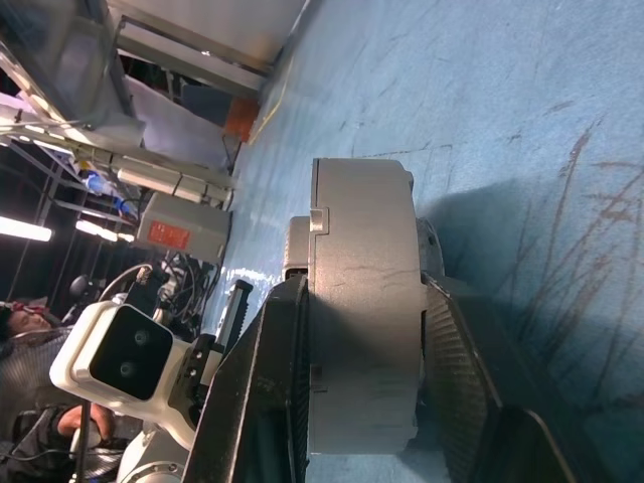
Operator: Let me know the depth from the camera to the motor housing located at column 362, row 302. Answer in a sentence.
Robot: The camera sees the motor housing located at column 362, row 302 at a depth of 3.4 in.
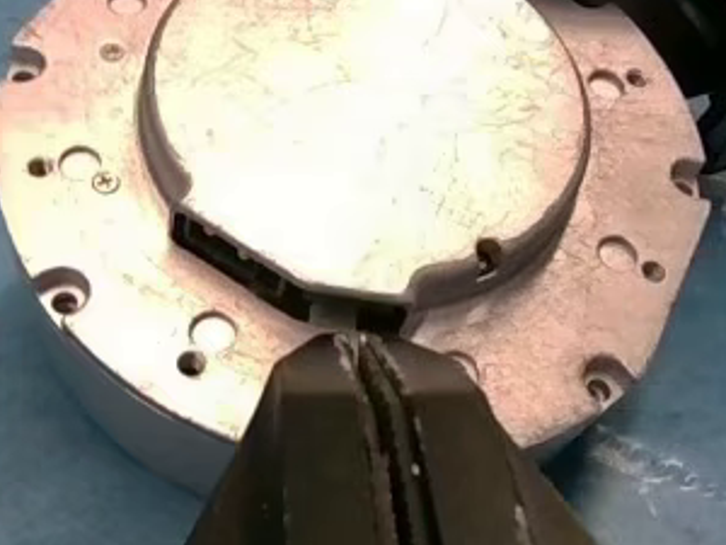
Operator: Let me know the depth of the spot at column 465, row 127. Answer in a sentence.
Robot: The camera sees the spot at column 465, row 127 at a depth of 4.7 in.
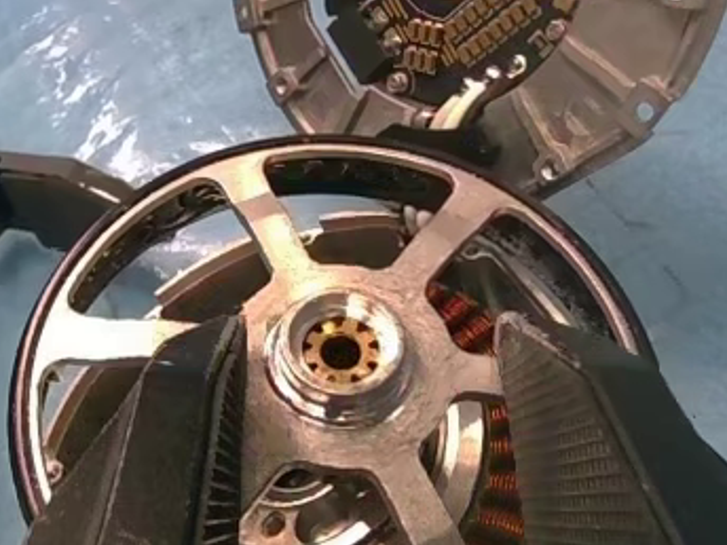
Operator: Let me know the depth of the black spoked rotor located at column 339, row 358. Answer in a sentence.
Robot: The camera sees the black spoked rotor located at column 339, row 358 at a depth of 4.1 in.
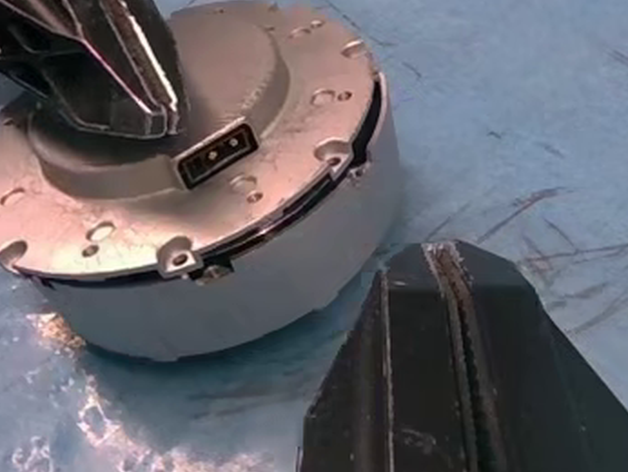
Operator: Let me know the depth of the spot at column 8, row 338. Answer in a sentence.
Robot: The camera sees the spot at column 8, row 338 at a depth of 7.1 in.
